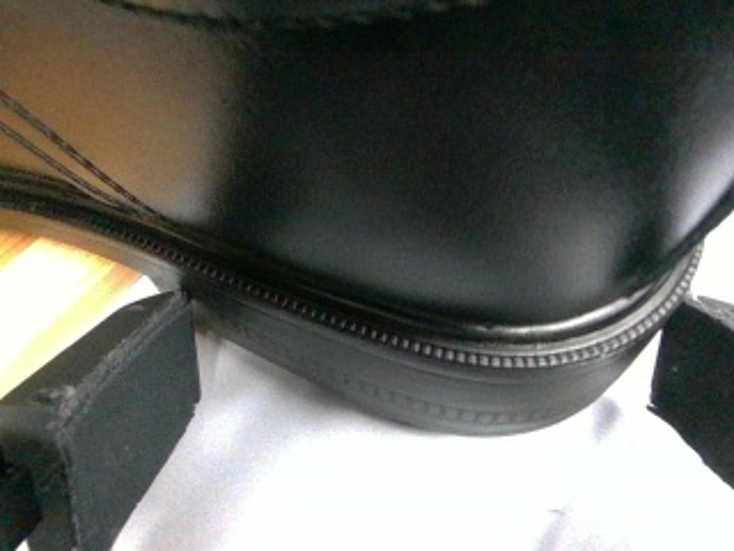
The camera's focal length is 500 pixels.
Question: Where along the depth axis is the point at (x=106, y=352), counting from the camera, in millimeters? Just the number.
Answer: 69

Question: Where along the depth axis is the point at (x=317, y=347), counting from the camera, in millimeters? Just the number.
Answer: 81

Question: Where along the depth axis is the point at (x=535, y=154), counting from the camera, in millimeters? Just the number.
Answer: 48

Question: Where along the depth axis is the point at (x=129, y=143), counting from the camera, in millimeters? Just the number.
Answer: 69

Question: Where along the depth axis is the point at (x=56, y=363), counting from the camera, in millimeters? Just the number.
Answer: 67

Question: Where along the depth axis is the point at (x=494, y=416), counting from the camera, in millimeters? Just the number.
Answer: 82

